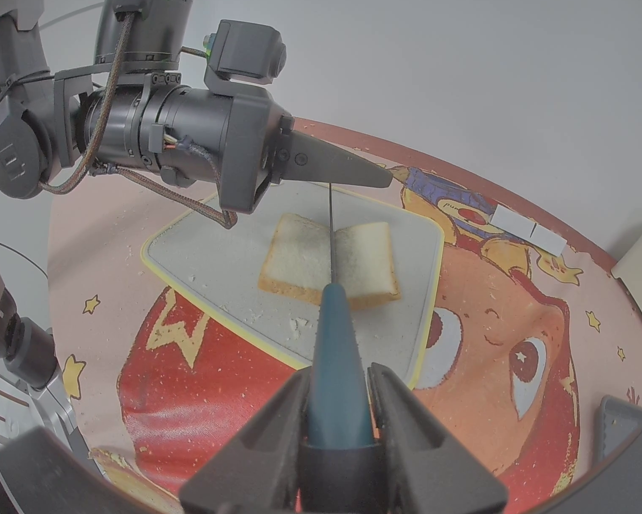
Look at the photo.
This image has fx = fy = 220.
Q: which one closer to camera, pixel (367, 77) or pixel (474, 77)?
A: It's pixel (474, 77).
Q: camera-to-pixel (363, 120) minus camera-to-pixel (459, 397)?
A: By about 0.340 m.
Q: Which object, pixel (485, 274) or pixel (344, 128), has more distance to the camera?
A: Pixel (344, 128) lies farther out.
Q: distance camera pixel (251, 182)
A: 0.088 m, roughly.
